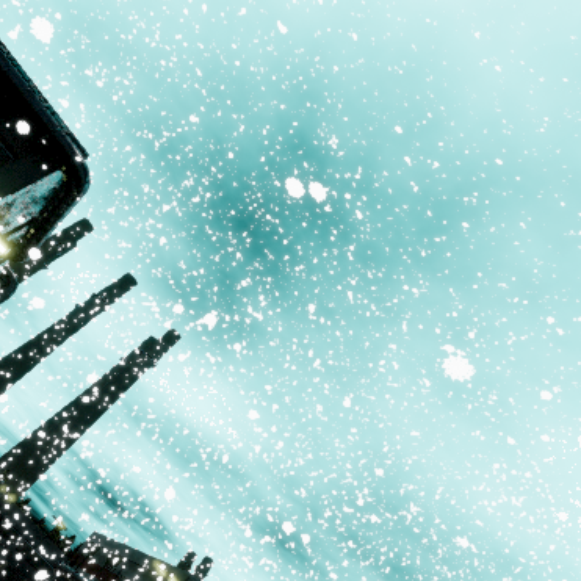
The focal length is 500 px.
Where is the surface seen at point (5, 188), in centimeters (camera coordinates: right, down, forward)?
(-1031, -375, 1828)

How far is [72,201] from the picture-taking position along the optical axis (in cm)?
2049

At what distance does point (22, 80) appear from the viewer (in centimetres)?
1840

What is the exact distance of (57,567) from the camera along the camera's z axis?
5170 centimetres

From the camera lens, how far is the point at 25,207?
75.6 feet

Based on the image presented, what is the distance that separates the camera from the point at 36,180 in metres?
19.1

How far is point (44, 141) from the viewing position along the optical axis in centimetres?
1741

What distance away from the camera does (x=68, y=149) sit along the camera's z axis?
18.8 m

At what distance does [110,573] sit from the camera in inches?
1840

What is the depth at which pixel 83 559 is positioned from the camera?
2055 inches
